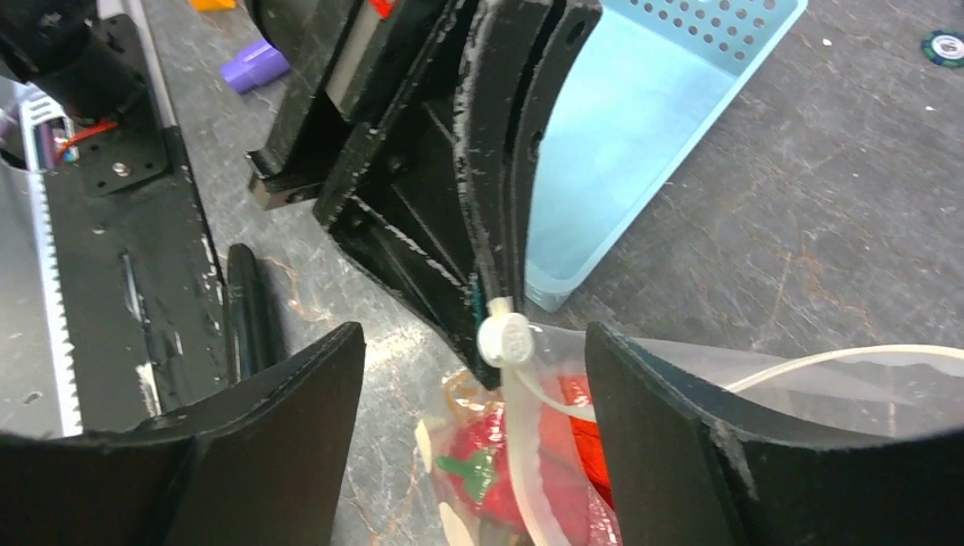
Is the basket seen at (671,57) found on the right side of the jaws from the camera's view? True or false? Answer: true
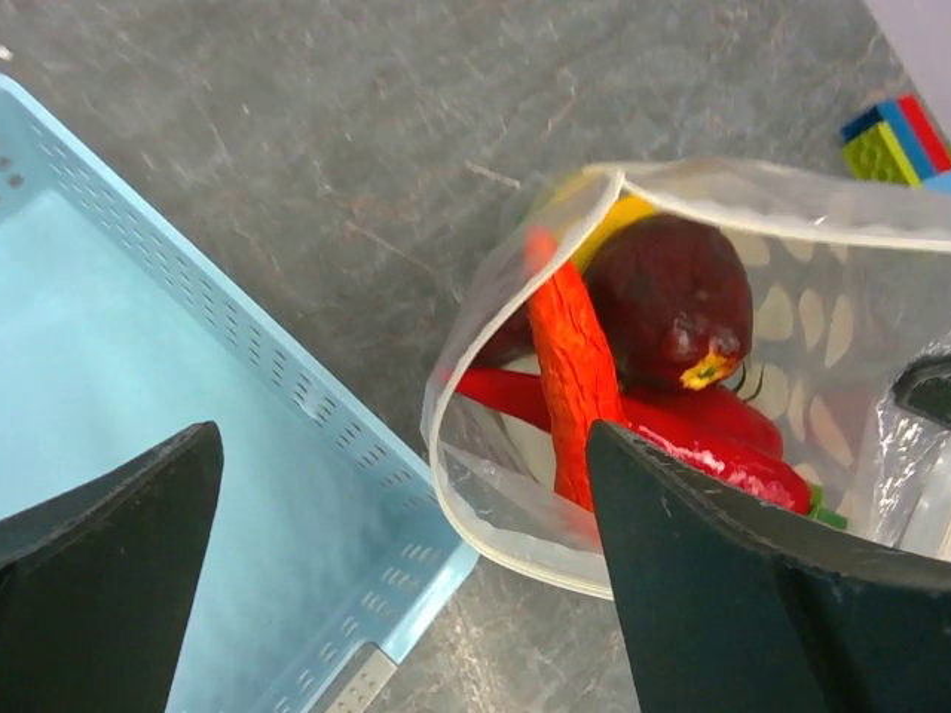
Is the food seen at (667,281) found on the right side of the jaws from the camera's view? True or false? Answer: true
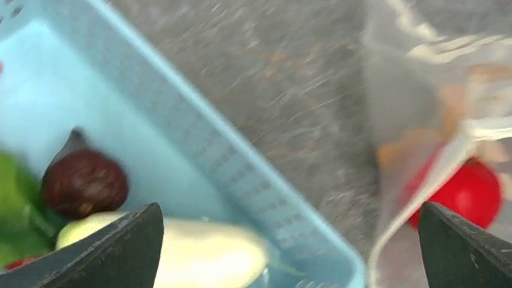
Is the light-blue basket seen at (14,10) found on the right side of the jaws from the camera's view? True or false? Answer: false
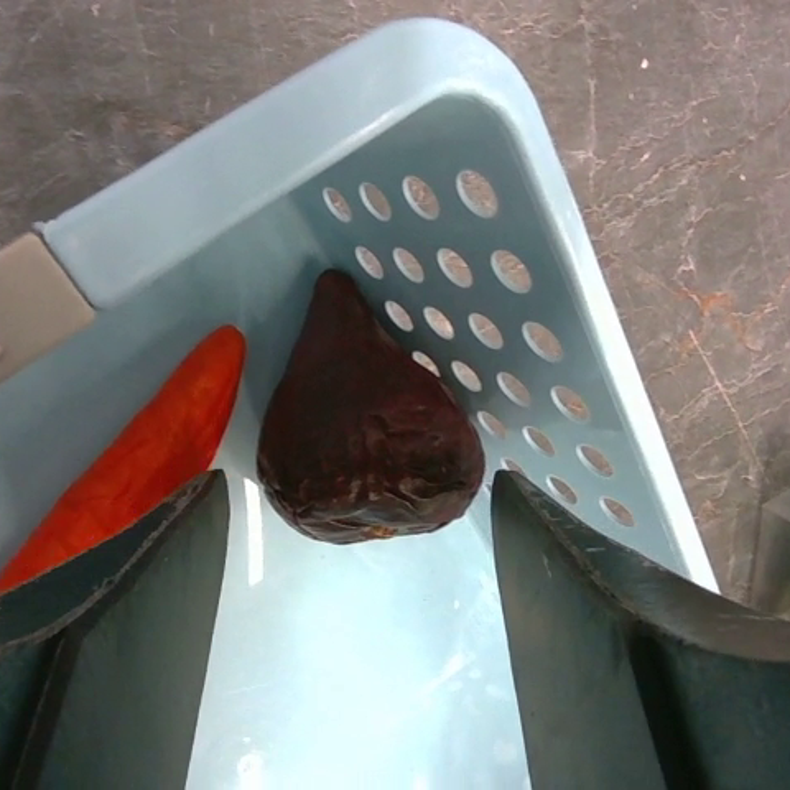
Is the orange carrot seen at (160,451) found on the right side of the jaws from the camera's view? True or false? Answer: false
